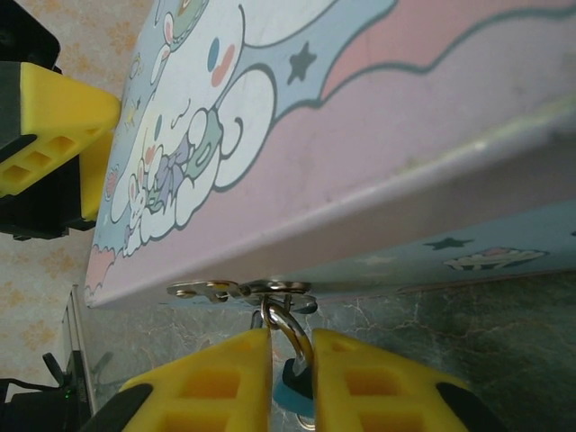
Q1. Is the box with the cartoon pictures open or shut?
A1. The box is shut.

Q2. Gripper needs to face the tin at 405,134. What's the shift across and up/down? Give it in metres. Roughly is fine. Leave out the unit. Use signs: + is right and up.
A2. [0.01, 0.06]

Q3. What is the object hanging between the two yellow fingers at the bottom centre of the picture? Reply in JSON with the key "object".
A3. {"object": "padlock"}

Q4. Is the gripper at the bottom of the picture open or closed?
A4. The gripper is closed or nearly closed, with its yellow fingers close together around the padlock.

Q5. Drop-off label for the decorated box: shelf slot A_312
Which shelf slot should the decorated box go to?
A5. The decorated box should go to shelf slot A_312.

